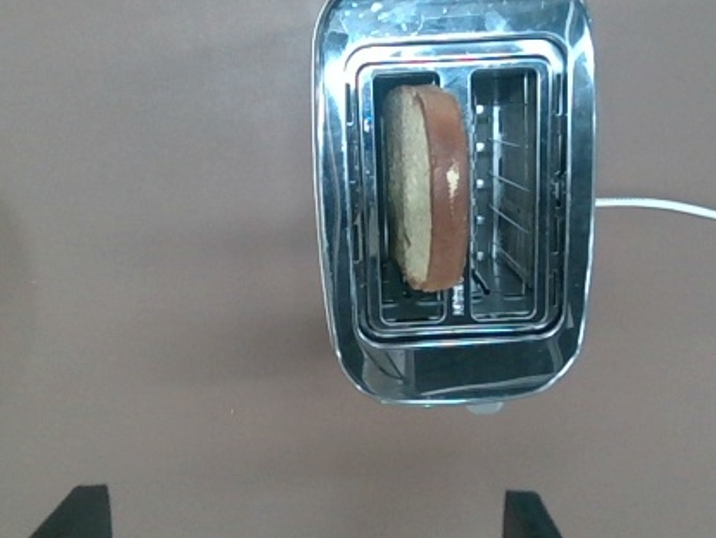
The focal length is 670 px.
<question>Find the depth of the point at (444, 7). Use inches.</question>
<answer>13.5</answer>
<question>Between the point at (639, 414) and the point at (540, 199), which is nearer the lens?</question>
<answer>point at (540, 199)</answer>
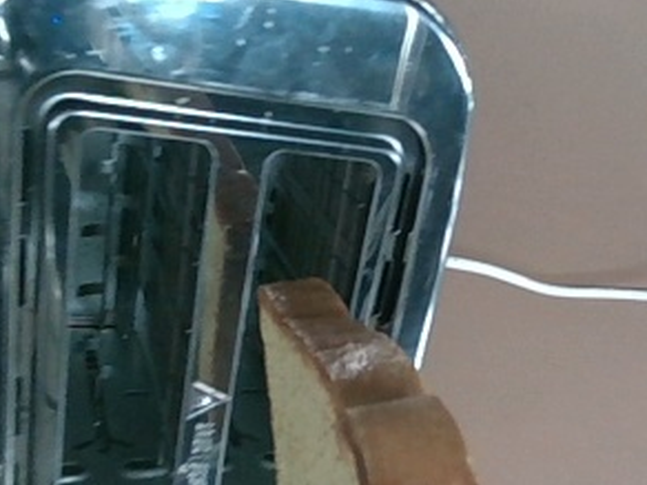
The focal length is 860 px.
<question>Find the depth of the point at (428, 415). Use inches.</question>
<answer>5.9</answer>
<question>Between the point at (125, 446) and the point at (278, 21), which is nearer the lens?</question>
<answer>point at (278, 21)</answer>
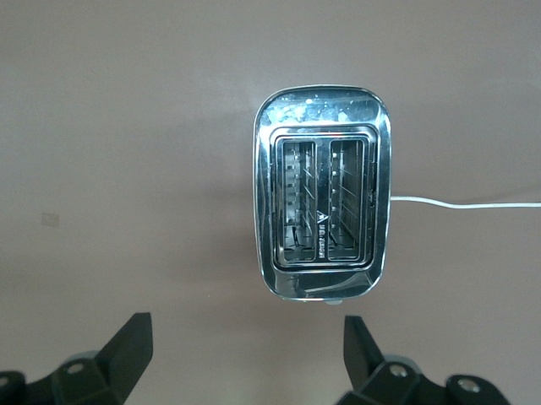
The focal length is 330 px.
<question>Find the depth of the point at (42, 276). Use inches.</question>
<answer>22.6</answer>
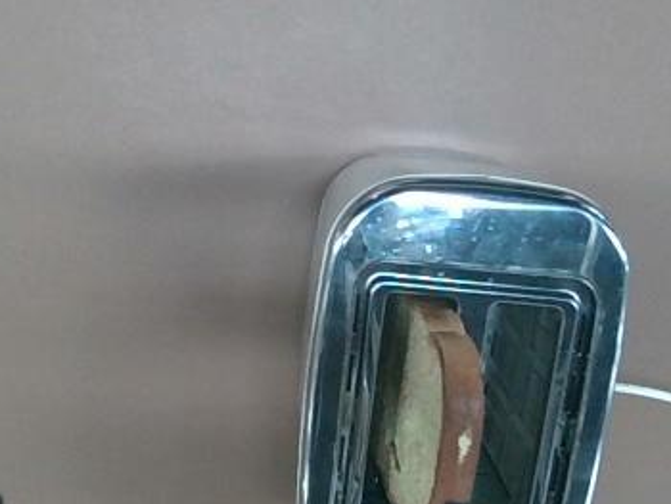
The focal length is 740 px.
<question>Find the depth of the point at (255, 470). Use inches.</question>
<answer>22.9</answer>
